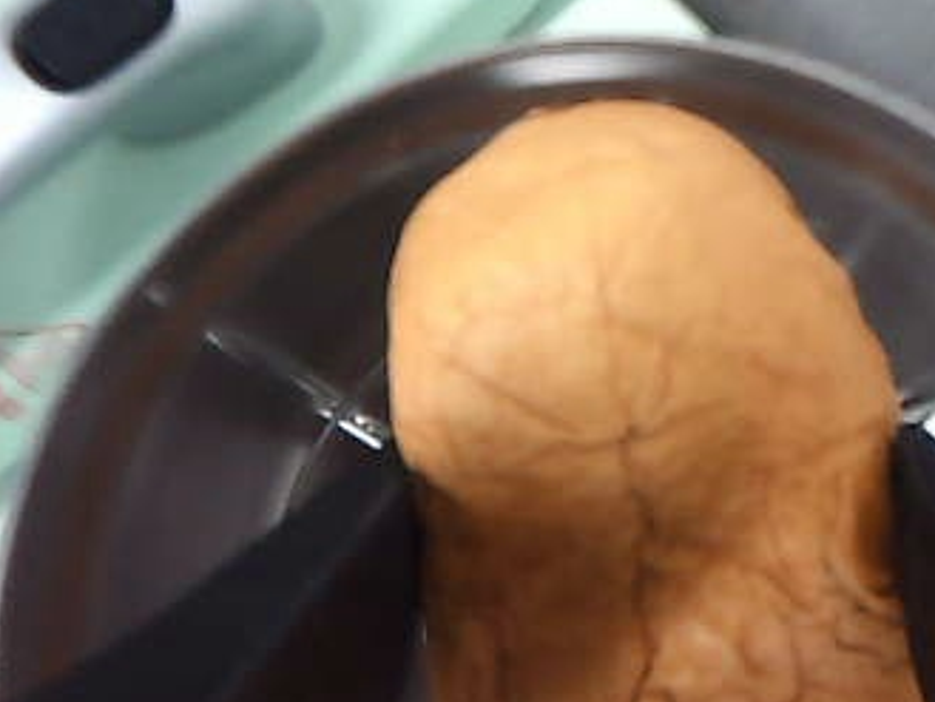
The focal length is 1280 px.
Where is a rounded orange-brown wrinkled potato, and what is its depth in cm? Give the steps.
Position in the image: (646, 396)
Opposite edges: (424, 521), (883, 461)
Apparent size = sqrt((883 - 424)^2 + (521 - 461)^2) = 463 px
Actual size: about 4.1 cm
Distance = focal length * actual size / apparent size = 1280 * 4.1 / 463 = 11.3 cm
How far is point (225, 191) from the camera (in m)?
0.168
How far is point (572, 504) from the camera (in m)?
0.108
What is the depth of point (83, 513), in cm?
16.7
